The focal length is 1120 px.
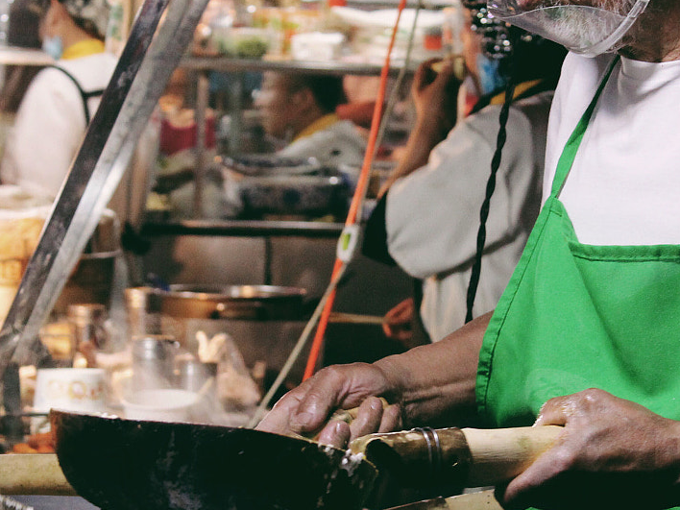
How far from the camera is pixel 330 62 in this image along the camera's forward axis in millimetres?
6510

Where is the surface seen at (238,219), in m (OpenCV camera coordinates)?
(-0.62, -0.22, 6.86)

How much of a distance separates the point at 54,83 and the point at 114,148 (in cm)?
383

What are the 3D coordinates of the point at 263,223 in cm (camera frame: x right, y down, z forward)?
(-46, -19, 669)

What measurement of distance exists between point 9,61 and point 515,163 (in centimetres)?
346

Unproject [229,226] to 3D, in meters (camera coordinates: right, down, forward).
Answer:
(-0.66, -0.17, 6.62)

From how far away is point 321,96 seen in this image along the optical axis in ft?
24.8

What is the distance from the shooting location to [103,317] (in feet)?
14.5

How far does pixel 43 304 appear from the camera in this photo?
8.05 feet

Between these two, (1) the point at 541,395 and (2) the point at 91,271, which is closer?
(1) the point at 541,395

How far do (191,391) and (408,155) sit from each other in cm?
146

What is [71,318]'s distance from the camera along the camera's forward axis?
14.3 feet

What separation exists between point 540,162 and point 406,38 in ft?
10.4

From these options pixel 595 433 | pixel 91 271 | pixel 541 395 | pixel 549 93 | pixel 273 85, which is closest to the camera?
pixel 595 433

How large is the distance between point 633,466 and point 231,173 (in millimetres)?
5858

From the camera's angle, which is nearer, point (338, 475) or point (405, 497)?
point (338, 475)

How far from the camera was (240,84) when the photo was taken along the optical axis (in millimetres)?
7965

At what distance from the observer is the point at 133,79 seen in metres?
2.29

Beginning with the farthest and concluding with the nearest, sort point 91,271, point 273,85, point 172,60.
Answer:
1. point 273,85
2. point 91,271
3. point 172,60

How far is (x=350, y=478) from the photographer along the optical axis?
1.26m

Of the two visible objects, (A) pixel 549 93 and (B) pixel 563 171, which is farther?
(A) pixel 549 93

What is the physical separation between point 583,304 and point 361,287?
4.85 metres

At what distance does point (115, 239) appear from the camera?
5338mm
